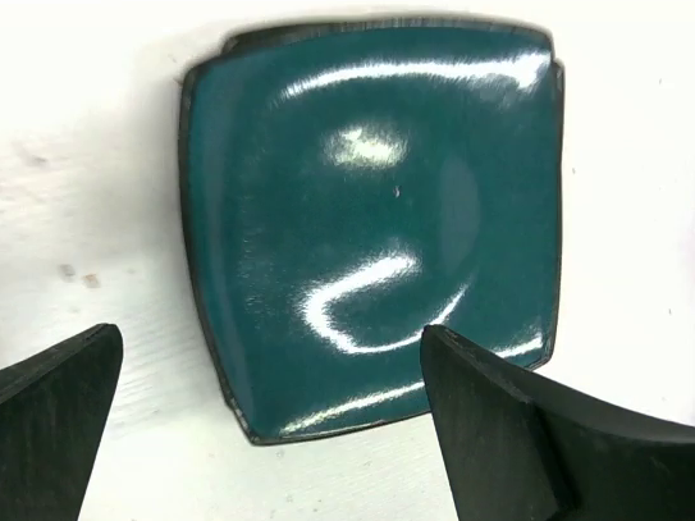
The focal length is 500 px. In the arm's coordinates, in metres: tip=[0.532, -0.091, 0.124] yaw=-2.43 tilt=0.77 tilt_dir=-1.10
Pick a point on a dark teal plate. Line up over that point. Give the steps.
Dark teal plate: at (371, 164)
Where the gripper would land: (235, 288)
Error right in the picture ≈ 0.067 m
Error up in the picture ≈ 0.057 m
Picture right, in the arm's axes = (cos(yaw), sin(yaw)) = (cos(-2.43), sin(-2.43)) = (-0.757, -0.653)
Picture up, in the arm's axes = (-sin(yaw), cos(yaw)) = (0.653, -0.757)
Move = error right * picture right + error up * picture up = 0.067 * (-0.757, -0.653) + 0.057 * (0.653, -0.757) = (-0.013, -0.087) m
New position = tip + move = (0.532, -0.091) + (-0.013, -0.087) = (0.519, -0.178) m
Length of the move = sqrt((-0.013)^2 + (-0.087)^2) = 0.088 m
Lined up to begin with (within 0.02 m)? 0.088 >= 0.02, so no
